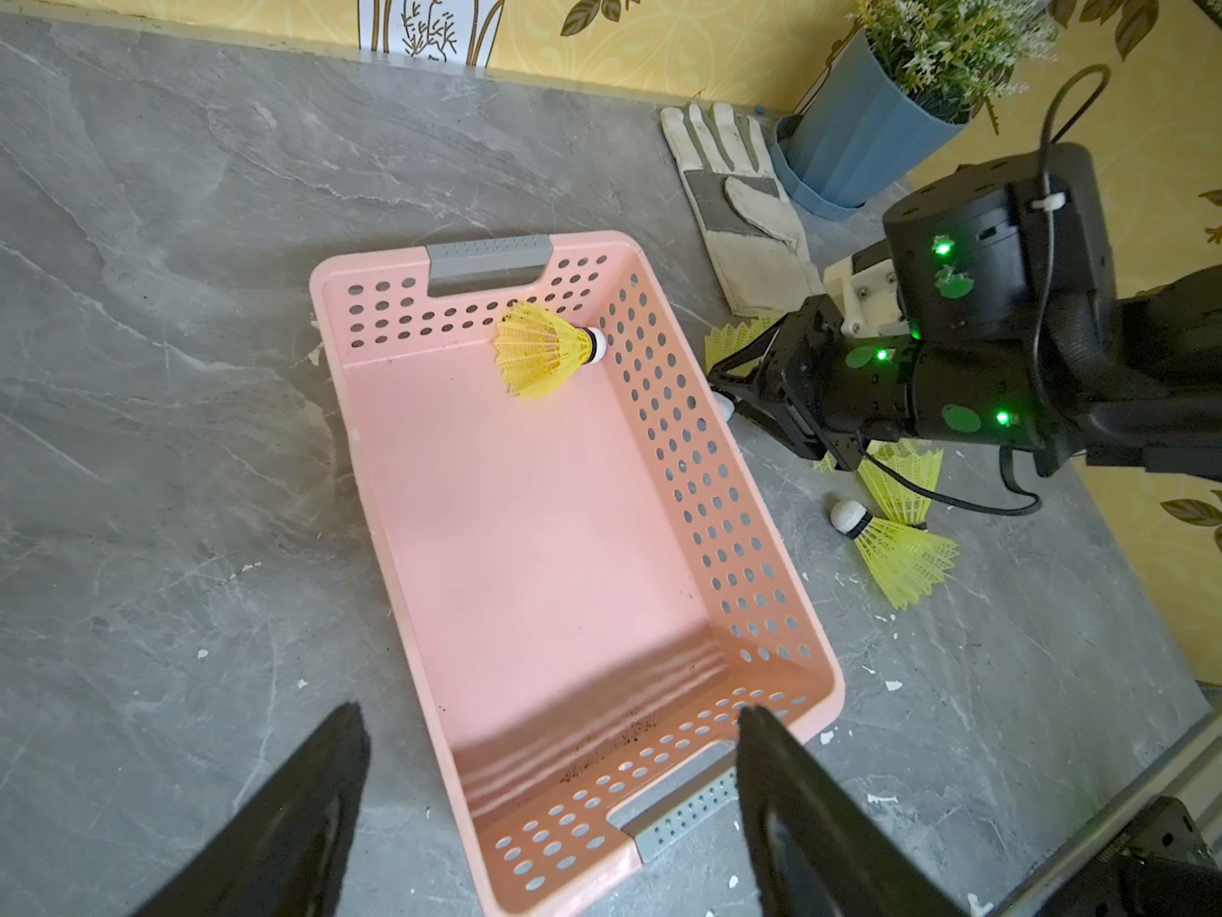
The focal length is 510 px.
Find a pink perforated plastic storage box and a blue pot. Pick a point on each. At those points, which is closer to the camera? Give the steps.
Pink perforated plastic storage box: pixel (602, 603), depth ≈ 33.3 cm
Blue pot: pixel (867, 135), depth ≈ 49.9 cm
Compare the depths: 33.3 < 49.9
Answer: pink perforated plastic storage box
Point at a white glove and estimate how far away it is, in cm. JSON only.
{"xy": [749, 224], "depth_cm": 52.4}
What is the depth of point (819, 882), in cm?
6.5
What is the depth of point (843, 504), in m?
0.41
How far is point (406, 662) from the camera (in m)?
0.28
